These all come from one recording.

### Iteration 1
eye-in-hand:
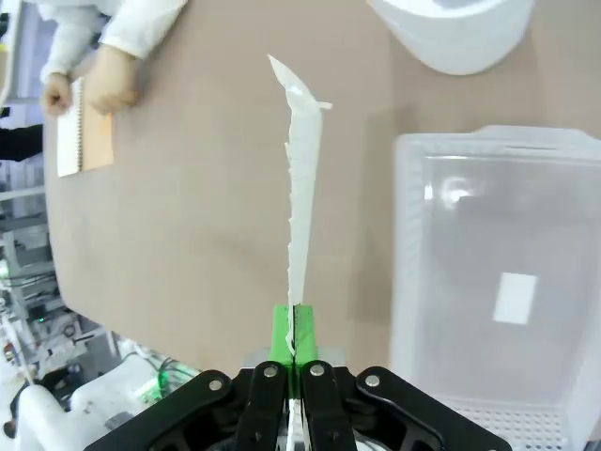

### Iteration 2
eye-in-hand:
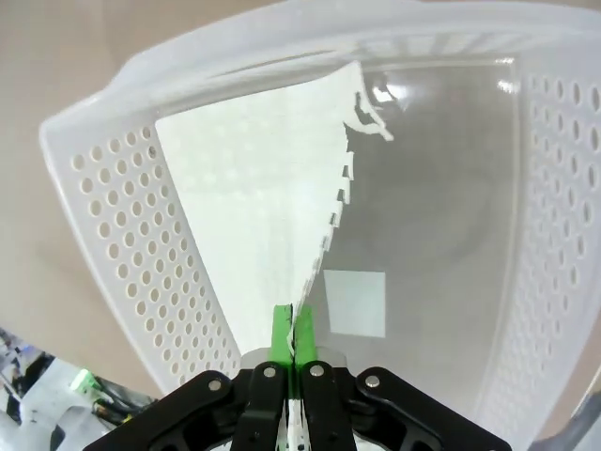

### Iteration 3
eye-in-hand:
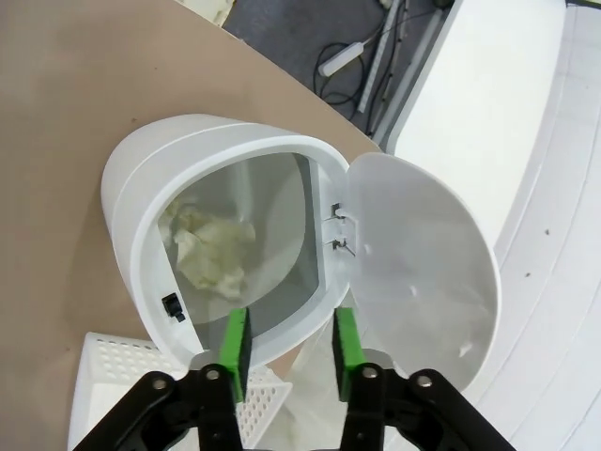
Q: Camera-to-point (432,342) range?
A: 13.3 centimetres.
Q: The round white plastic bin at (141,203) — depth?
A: 12.9 centimetres.
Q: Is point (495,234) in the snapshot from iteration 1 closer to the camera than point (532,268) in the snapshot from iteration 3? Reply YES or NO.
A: YES.
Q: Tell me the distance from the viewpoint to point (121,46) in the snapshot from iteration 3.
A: 19.6 centimetres.
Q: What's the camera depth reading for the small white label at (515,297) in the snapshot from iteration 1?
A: 27.9 centimetres.
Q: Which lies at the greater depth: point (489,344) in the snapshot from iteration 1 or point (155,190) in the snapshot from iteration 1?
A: Point (155,190) in the snapshot from iteration 1.
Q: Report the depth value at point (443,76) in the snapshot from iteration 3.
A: 42.8 centimetres.
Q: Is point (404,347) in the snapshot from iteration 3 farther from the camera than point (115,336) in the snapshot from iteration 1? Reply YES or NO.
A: NO.
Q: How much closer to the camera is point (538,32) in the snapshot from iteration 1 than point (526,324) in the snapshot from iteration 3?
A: 77.5 centimetres.
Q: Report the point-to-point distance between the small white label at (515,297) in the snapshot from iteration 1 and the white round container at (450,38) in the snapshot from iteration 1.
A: 23.9 centimetres.
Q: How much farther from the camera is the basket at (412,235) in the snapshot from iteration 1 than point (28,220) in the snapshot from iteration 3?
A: 8.3 centimetres.
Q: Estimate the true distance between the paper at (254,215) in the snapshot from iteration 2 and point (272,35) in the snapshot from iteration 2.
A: 12.3 centimetres.
